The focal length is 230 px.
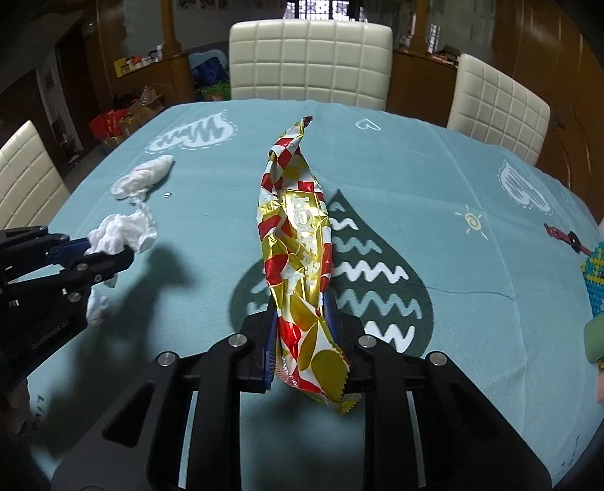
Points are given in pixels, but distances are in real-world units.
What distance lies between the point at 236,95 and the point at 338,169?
0.44 m

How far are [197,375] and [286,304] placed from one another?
1.96 inches

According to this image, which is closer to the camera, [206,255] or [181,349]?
[181,349]

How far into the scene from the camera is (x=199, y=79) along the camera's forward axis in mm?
1920

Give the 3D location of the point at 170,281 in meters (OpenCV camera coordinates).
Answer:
(-0.106, 0.031, 0.164)

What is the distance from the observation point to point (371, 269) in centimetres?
17.4

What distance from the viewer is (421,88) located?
448 millimetres

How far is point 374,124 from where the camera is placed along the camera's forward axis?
348 mm

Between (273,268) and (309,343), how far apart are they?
0.04 meters

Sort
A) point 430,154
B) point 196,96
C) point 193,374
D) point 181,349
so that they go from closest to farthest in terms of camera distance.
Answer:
1. point 193,374
2. point 181,349
3. point 430,154
4. point 196,96

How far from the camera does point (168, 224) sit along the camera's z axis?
20.2 centimetres

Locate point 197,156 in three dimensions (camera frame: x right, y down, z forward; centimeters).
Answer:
(-14.0, -11.6, 27.9)

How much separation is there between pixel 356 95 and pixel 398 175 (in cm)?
33.6

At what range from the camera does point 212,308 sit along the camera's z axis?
0.500ft

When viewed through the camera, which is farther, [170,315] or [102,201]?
[102,201]

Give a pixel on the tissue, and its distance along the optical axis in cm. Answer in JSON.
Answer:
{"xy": [121, 232], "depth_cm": 12.0}

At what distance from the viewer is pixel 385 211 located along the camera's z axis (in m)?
0.21

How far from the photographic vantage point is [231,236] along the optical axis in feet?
0.63
